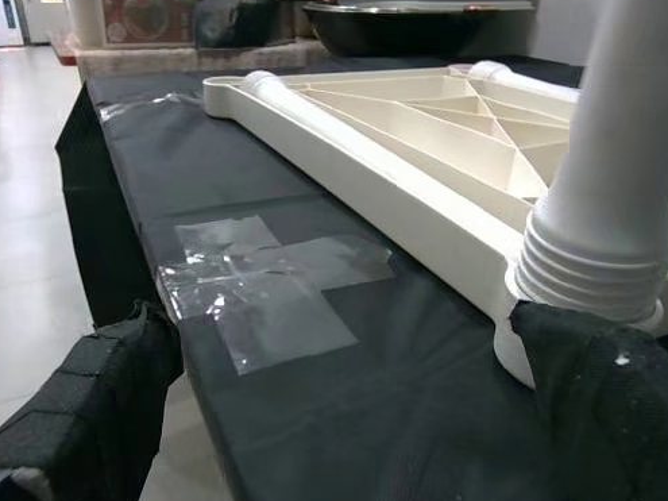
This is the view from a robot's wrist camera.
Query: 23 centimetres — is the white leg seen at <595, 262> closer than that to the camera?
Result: yes
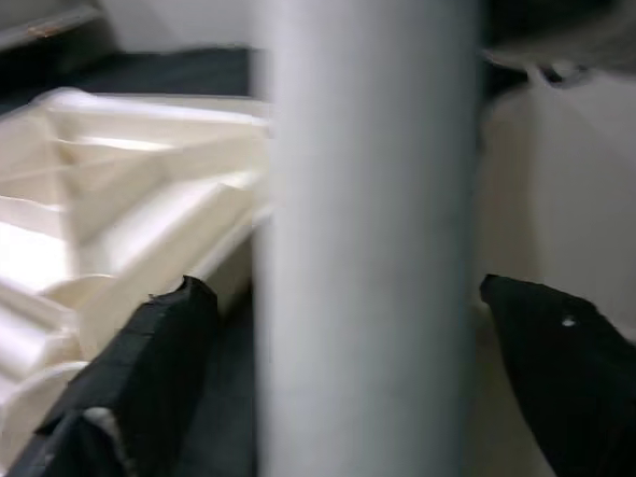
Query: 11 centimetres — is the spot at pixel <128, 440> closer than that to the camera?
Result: yes
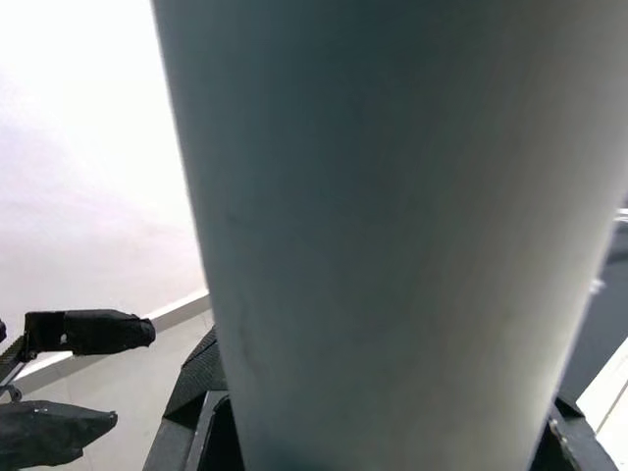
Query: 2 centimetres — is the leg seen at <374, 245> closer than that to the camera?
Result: no
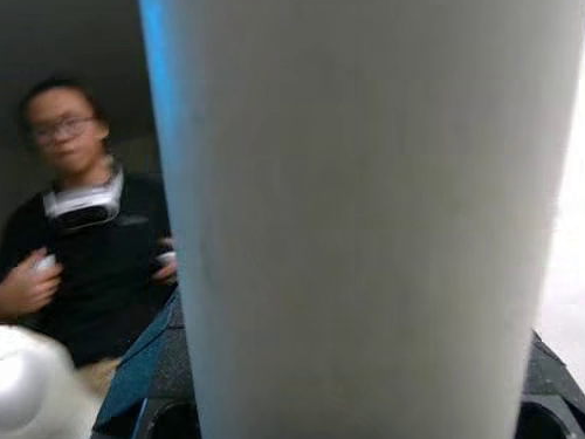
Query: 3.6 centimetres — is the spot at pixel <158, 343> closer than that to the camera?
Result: no
